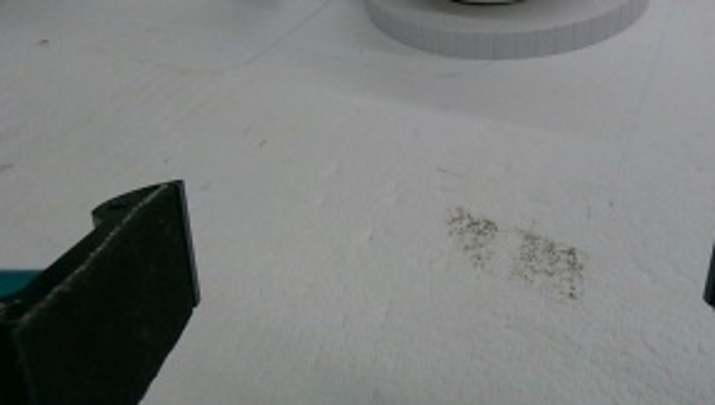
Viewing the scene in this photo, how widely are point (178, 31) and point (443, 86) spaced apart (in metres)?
0.189

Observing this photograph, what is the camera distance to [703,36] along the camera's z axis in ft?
0.853

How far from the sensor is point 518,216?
194mm

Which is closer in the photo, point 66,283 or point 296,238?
point 66,283

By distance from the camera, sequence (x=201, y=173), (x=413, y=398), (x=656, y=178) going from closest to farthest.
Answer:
(x=413, y=398), (x=656, y=178), (x=201, y=173)

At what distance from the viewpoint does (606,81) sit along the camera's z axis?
24.5cm

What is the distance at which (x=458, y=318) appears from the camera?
0.552 feet

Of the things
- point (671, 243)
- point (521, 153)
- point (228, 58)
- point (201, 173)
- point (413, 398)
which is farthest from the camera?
point (228, 58)

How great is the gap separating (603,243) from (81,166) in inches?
8.99

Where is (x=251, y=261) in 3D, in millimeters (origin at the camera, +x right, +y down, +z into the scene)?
(-38, 21, 199)

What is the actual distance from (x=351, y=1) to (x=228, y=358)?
25.1 cm

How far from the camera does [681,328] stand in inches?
6.05

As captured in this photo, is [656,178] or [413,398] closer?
[413,398]

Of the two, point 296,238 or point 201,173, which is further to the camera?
point 201,173

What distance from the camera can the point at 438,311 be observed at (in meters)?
0.171

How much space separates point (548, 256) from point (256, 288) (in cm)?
10.0

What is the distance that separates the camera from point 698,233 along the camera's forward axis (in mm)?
176

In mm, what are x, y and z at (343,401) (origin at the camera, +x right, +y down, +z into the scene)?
(-4, 56, 156)

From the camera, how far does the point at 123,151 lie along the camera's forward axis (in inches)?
10.34

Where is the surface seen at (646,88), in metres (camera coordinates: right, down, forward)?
(0.131, -0.052, 0.236)

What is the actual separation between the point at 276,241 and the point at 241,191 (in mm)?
35

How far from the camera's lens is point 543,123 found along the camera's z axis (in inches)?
9.06

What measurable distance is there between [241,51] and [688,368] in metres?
0.272
